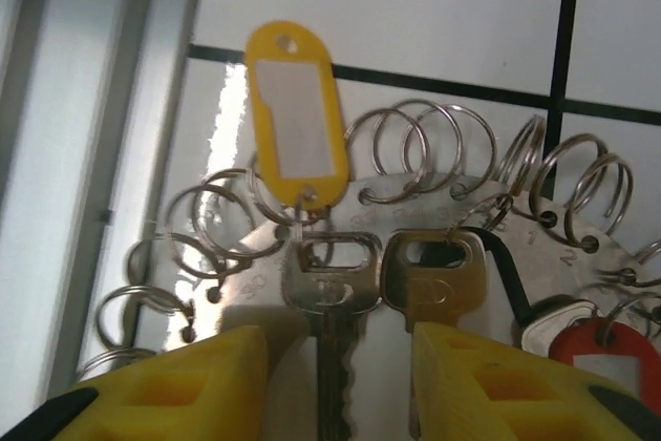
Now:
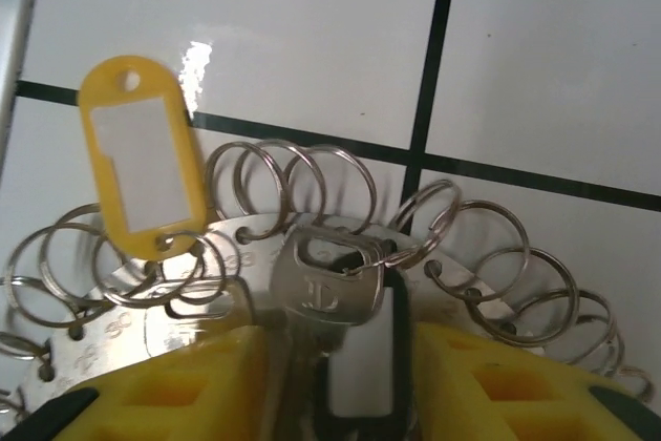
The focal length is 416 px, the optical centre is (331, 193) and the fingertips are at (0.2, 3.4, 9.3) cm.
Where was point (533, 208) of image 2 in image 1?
[655, 146]
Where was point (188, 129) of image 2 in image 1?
[336, 95]
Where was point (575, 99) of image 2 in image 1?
out of view
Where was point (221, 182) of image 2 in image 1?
[359, 147]
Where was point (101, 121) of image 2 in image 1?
[263, 73]
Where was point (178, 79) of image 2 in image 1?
[329, 49]
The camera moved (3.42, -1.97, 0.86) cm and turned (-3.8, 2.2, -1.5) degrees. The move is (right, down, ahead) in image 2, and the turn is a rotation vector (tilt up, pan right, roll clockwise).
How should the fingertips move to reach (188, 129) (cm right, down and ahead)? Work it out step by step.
Same point in image 1: (336, 95)
Lens distortion: small
With the camera's turn undone = (336, 95) rotated by (3.8, -2.2, 1.5) degrees = (323, 65)
Shift in x = 323 - 188 = 135 px
Pixels from centre = 323 - 331 = -8 px
Depth = (focal length × move right - pixels from centre × move ahead) / shift = (416 × 3.42 - (-8) × 0.86) / 135 = (1422.72 - (-6.88)) / 135 = 1429.6 / 135 = 10.6 cm
Right of the camera = (x - centre x) × depth / focal length = (188 - 331) × 10.6 / 416 = -3.6 cm
Down from the camera = (y - centre y) × depth / focal length = (129 - 193) × 10.6 / 416 = -1.6 cm
From the fingertips = (right, down, depth) - fingertips = (-3.6, -1.6, 10.6) - (0.2, 3.4, 9.3) = (-3.8, -5.0, 1.3) cm
Between the fingers? no
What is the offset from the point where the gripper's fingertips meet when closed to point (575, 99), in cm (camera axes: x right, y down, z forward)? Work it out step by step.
Same point in image 1: out of view, so can't triangulate
Depth ≈ 10.1 cm
Right of the camera = (x - centre x) × depth / focal length = (575 - 331) × 10.1 / 416 = 5.9 cm
Down from the camera = (y - centre y) × depth / focal length = (99 - 193) × 10.1 / 416 = -2.3 cm
From the fingertips = (right, down, depth) - fingertips = (5.9, -2.3, 10.1) - (0.2, 3.4, 9.3) = (5.7, -5.7, 0.8) cm
Between the fingers? no
